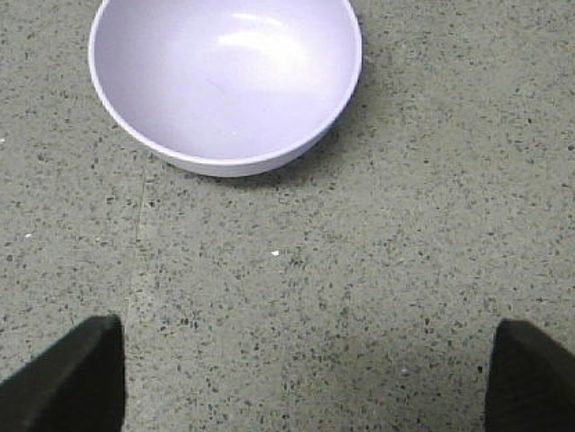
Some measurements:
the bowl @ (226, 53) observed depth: 39.0 centimetres
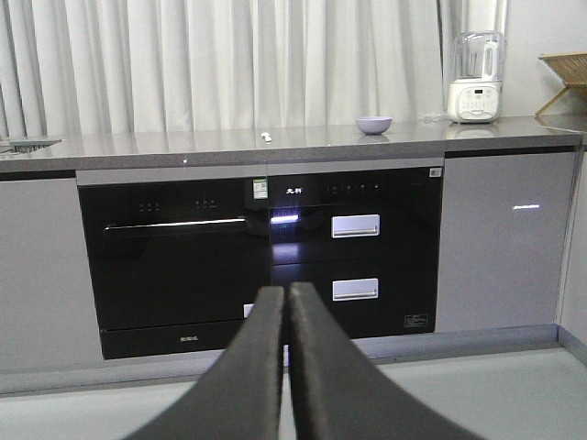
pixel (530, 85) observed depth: 208.7 centimetres
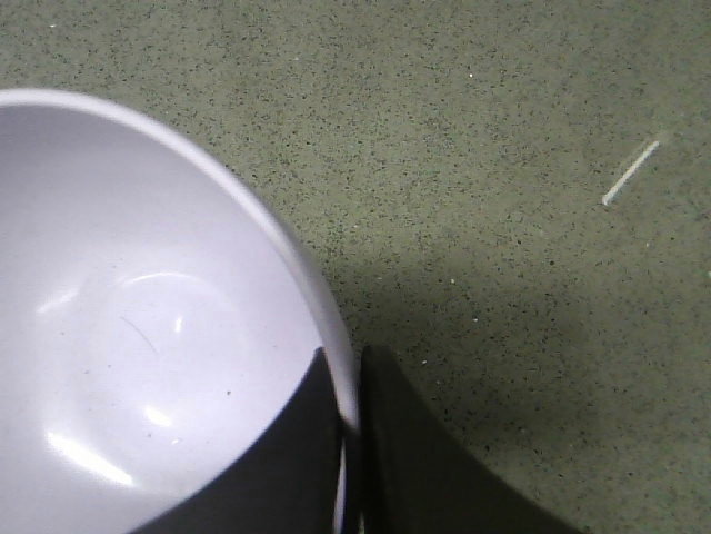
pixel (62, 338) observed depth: 16.6 centimetres
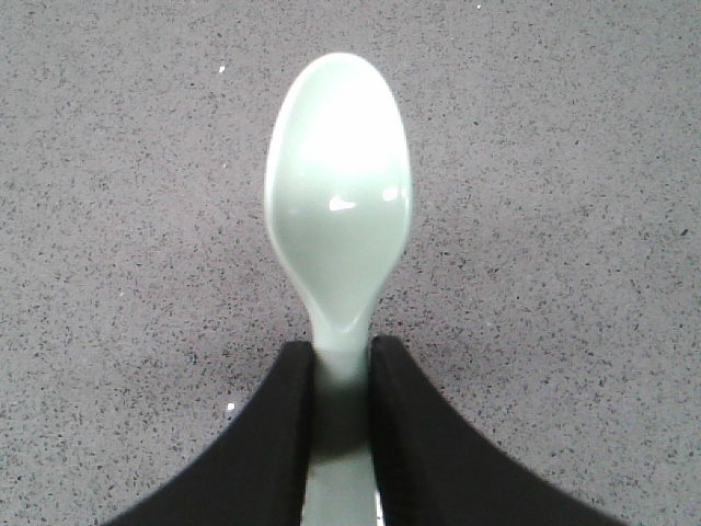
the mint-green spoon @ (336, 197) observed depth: 11.6 centimetres
